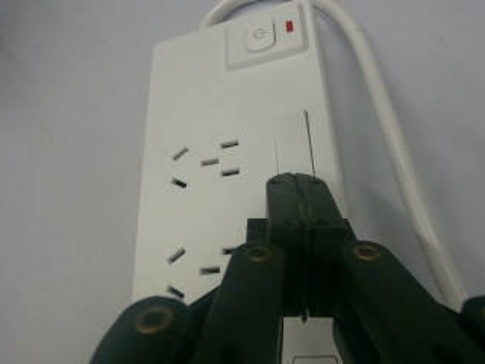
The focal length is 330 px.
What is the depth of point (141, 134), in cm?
18.7
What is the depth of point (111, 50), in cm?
22.1
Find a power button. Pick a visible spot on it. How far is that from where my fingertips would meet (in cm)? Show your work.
Where the fingertips would meet: at (290, 200), depth ≈ 11.2 cm
Power button: at (259, 29), depth ≈ 15.0 cm
Forward = object depth - fingertip depth = 15.0 - 11.2 = 3.8 cm
Right of the fingertips ≈ -1.1 cm
Down from the fingertips ≈ -7.6 cm
Straight-line distance = √(forward² + right² + down²) = √(3.8² + (-1.1)² + (-7.6)²) = 8.6 cm
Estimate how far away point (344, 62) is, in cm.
16.2
